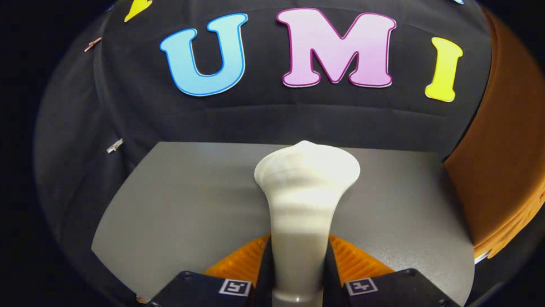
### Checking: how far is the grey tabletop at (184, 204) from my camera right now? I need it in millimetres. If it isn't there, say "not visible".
~247 mm

